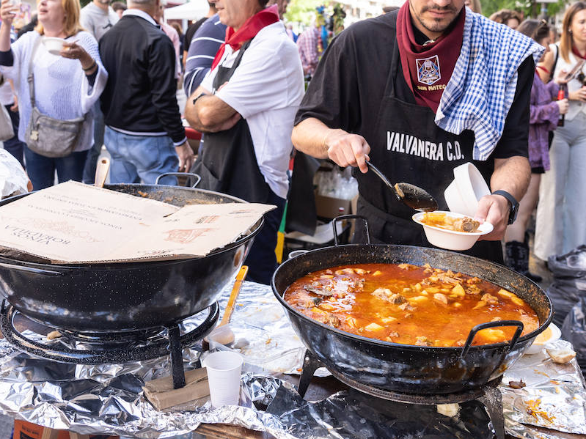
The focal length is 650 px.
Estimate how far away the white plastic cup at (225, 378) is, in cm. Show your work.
Endpoints: (221, 350), (221, 406)
Real span ≈ 15.2 cm
Span in the image = 406 − 350 = 56 px
Depth = focal length × real span ÷ span in the image = 650 × 15.2 ÷ 56 = 176.4 cm
